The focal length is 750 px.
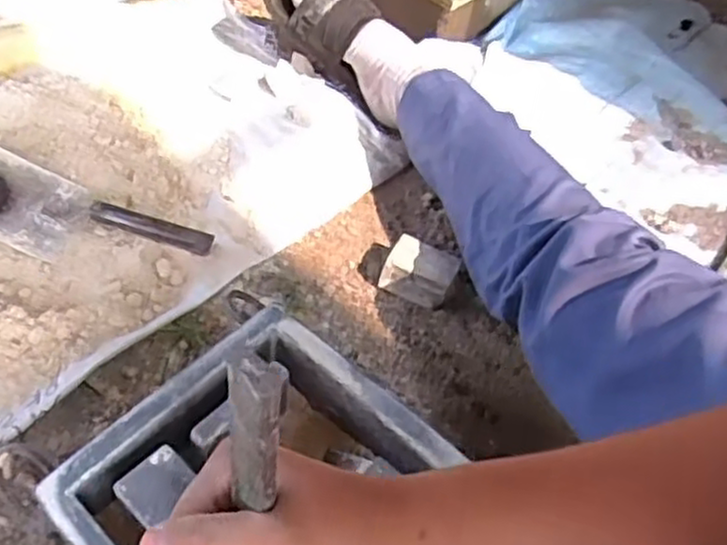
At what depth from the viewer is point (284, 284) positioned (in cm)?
81.8

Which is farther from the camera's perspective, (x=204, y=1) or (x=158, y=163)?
(x=204, y=1)

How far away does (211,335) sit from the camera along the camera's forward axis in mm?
767

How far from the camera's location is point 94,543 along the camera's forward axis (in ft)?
1.673

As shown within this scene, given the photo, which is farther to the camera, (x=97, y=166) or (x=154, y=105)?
(x=154, y=105)

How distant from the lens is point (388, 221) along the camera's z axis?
2.992 ft

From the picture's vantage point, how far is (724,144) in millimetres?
1060

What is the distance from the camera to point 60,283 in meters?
0.768

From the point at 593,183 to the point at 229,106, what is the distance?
484mm

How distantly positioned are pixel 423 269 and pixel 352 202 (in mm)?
156

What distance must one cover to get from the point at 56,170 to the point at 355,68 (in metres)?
0.392

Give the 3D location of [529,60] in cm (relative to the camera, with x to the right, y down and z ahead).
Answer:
(24.6, -31.7, 111.8)

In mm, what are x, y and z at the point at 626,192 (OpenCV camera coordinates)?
(334, -104, 982)

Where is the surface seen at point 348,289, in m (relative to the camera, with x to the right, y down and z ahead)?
(-0.018, 0.018, 0.830)

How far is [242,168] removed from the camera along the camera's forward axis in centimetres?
91.2

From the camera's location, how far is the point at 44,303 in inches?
29.36

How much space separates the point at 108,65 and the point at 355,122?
14.05 inches

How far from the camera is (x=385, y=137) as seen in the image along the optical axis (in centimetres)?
98.1

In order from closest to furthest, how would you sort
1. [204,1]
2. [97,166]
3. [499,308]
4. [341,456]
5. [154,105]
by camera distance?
[341,456] → [499,308] → [97,166] → [154,105] → [204,1]

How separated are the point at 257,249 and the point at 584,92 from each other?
54.9 centimetres

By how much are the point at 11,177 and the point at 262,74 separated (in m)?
0.377

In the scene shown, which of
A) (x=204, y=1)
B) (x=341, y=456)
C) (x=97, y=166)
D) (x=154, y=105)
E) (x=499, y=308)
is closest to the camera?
(x=341, y=456)

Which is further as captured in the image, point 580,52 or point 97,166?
point 580,52
